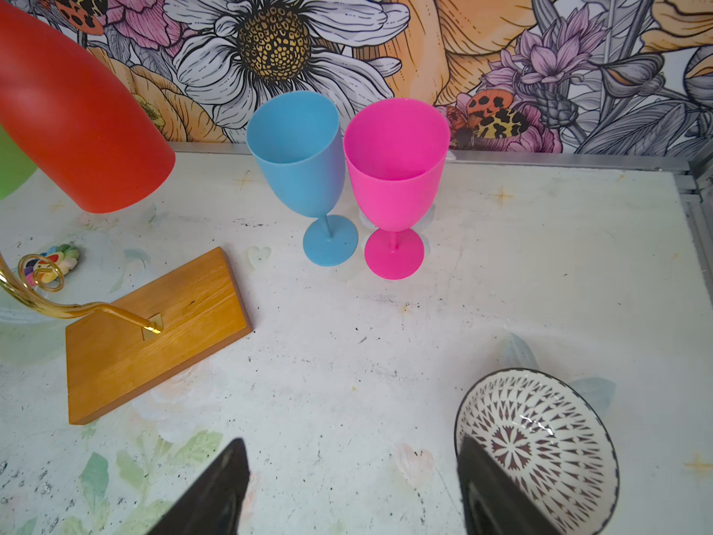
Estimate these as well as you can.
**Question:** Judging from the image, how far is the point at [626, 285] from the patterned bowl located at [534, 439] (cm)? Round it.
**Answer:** 20 centimeters

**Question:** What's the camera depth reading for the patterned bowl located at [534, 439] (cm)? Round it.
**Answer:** 26 centimeters

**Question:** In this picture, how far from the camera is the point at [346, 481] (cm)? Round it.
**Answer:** 28 centimeters

